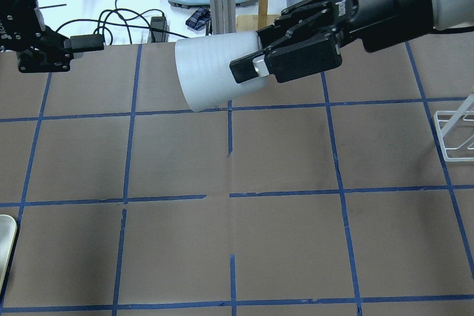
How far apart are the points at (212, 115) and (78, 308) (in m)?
0.54
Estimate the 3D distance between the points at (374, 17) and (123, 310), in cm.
68.3
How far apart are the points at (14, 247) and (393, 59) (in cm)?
102.6
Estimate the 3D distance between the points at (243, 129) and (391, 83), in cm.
39.5
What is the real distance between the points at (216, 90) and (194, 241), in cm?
48.3
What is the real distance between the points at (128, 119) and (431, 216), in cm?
73.9
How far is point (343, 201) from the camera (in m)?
0.86
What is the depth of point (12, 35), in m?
0.42
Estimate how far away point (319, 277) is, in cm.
79.9
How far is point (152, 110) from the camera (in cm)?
99.0
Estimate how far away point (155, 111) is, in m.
0.99
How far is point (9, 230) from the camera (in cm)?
87.2
